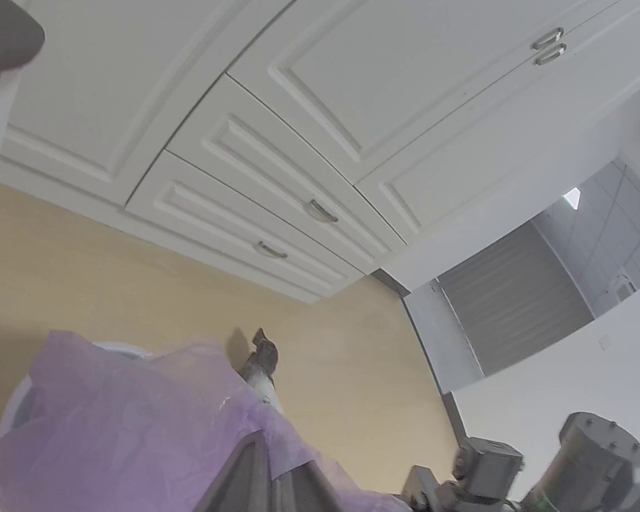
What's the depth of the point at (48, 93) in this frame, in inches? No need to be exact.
13 inches
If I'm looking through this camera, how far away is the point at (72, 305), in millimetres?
413 millimetres
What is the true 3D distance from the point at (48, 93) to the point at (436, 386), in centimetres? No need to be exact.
266 centimetres
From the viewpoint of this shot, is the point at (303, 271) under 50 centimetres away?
no
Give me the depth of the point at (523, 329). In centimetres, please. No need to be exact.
566 centimetres
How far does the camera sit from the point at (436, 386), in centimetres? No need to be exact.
215 centimetres
